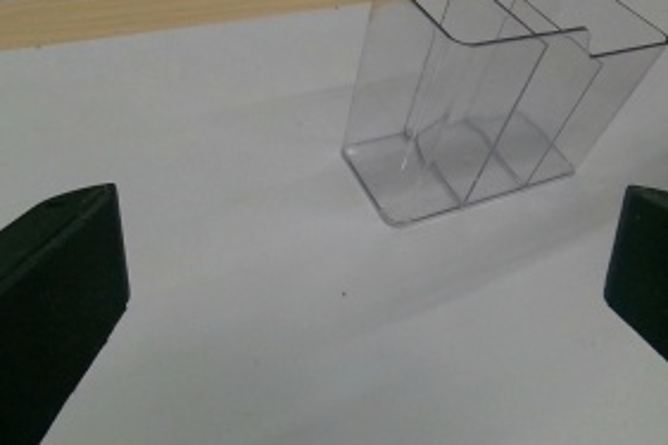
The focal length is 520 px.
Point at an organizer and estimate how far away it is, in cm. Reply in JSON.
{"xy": [493, 93], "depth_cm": 19.7}
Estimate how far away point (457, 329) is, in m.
0.217
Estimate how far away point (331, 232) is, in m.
0.241
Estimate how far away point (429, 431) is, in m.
0.188
